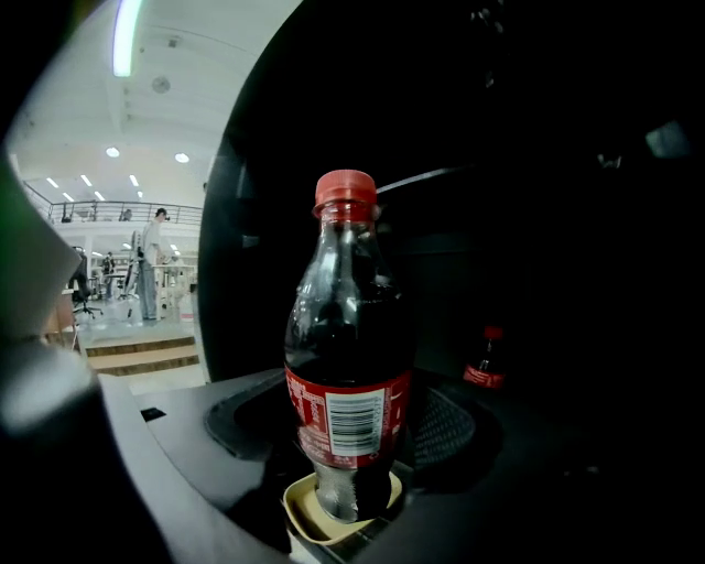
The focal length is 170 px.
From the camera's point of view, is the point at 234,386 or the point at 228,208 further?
the point at 228,208

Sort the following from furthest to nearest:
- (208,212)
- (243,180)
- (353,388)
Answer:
(243,180) > (208,212) > (353,388)

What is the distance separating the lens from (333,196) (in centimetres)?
6.0

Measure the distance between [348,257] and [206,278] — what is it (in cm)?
18.5

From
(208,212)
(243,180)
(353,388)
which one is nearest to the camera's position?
(353,388)

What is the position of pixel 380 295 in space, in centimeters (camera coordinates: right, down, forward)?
(1.1, 0.4, 6.4)

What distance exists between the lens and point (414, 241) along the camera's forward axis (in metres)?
0.31

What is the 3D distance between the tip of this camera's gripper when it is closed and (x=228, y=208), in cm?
20.9

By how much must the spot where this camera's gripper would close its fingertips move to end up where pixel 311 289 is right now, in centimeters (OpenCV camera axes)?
(-0.9, -5.2, -4.3)

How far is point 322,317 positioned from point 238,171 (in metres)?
0.23

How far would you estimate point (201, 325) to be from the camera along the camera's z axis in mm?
146

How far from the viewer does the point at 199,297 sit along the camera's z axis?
0.477ft

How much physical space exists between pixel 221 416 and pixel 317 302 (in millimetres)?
54

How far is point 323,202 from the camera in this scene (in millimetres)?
62

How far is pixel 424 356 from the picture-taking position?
297mm

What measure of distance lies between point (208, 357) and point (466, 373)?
0.35 metres

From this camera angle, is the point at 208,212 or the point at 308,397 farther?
the point at 208,212

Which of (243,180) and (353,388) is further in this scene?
(243,180)

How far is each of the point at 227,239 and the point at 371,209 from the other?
185 mm

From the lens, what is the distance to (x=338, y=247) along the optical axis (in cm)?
6.2

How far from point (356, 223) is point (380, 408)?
0.239 feet

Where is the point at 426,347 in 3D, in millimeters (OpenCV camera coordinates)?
(143, 120, 295)

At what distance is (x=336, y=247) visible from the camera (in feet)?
0.20

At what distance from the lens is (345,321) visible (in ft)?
0.18

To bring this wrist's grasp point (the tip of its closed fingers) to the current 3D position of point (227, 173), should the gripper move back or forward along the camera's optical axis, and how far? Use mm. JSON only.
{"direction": "forward", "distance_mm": 45}

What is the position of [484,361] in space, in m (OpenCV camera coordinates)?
(0.184, 0.107, 0.185)
